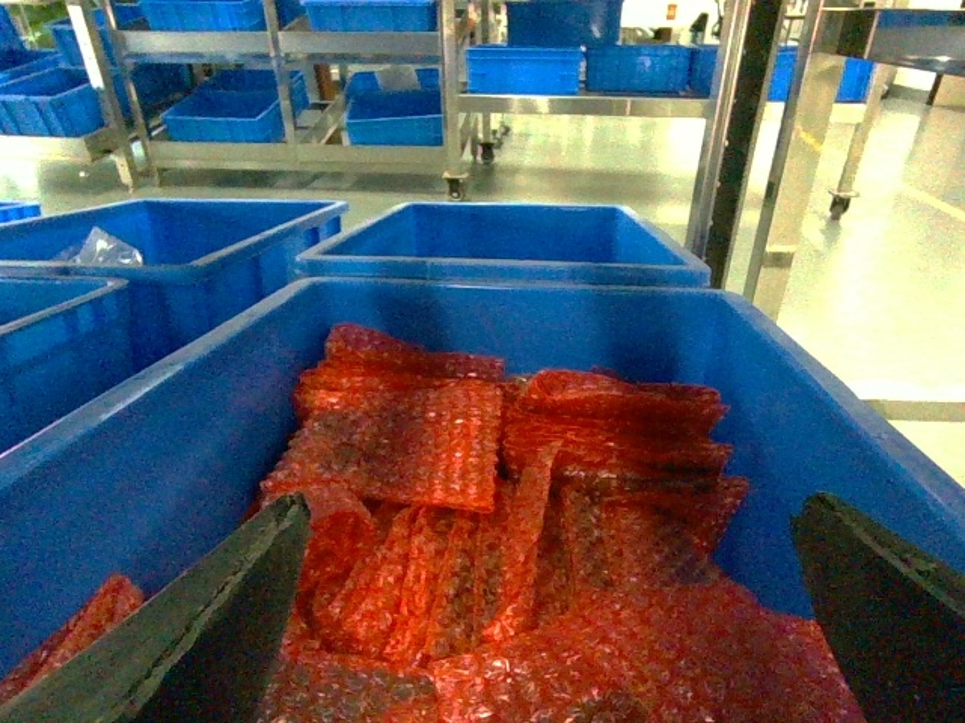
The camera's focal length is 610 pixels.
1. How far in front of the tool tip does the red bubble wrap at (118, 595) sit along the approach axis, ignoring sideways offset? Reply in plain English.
Close to 3.4 inches.
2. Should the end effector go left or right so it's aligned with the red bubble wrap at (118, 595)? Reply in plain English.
Hmm, left.
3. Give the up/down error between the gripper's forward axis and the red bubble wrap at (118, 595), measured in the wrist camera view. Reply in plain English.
5.1 inches down.
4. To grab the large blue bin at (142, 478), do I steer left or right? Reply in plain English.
Left, that's it.
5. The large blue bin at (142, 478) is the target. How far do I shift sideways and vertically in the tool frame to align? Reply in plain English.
Move the gripper 6.7 inches left and 4.3 inches down.
